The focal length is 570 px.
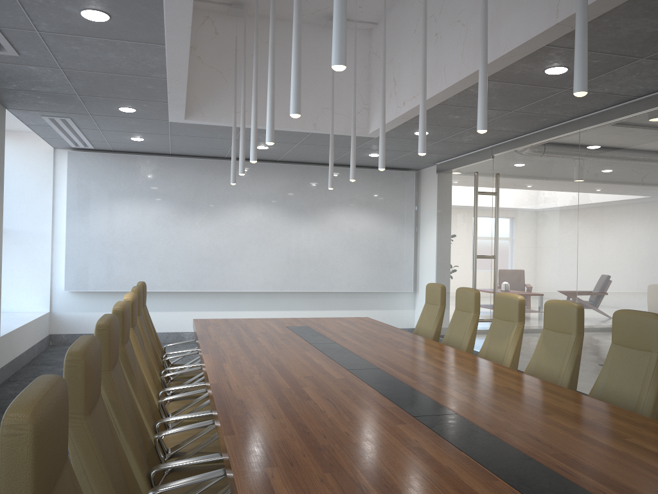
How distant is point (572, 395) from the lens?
3.61 m

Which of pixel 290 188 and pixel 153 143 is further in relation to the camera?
pixel 290 188

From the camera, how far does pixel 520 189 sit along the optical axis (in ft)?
27.4

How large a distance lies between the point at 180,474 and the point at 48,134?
721 centimetres

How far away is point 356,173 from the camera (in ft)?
37.4

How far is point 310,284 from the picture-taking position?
11150 mm

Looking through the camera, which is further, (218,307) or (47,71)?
(218,307)

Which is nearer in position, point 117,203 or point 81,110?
point 81,110

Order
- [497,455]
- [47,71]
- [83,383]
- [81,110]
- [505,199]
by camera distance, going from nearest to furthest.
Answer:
1. [83,383]
2. [497,455]
3. [47,71]
4. [81,110]
5. [505,199]

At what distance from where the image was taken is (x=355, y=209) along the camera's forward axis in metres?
11.4

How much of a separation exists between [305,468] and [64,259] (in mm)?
9161

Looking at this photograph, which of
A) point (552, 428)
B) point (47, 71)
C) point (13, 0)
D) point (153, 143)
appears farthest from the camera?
point (153, 143)

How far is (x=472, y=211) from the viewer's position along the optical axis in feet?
31.7

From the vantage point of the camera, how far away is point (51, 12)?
423 centimetres

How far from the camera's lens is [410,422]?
295 cm

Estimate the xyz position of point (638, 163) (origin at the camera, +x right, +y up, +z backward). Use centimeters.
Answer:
(337, 91, -621)

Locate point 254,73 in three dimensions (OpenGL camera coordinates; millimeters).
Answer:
(-723, 1686, -5549)

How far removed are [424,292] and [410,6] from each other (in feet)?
19.9

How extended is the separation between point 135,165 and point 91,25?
19.9ft

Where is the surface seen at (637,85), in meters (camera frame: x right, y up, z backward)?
(3.11, 1.62, -5.74)

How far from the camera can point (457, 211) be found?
10.2 metres

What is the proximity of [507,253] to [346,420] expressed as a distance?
6.28 meters

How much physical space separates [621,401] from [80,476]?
3447 mm
